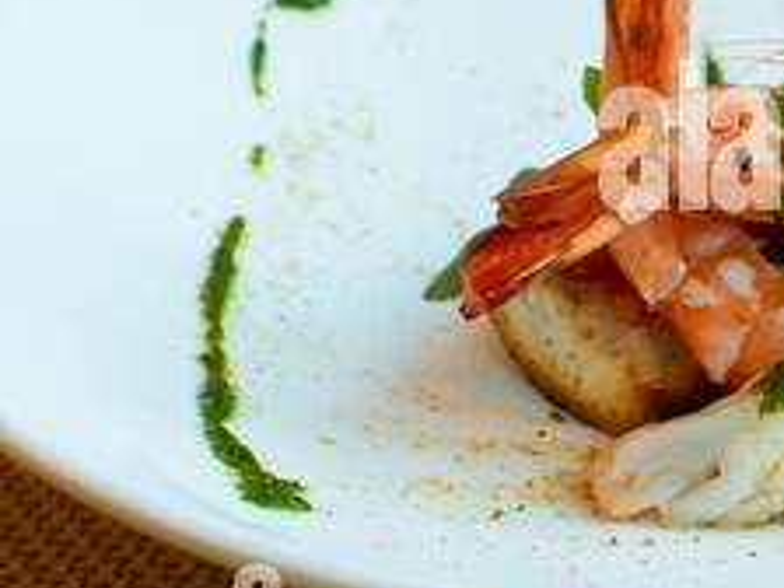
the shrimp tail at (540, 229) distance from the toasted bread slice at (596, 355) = 0.028 m
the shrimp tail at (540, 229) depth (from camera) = 0.595 m
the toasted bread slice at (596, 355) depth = 0.611 m
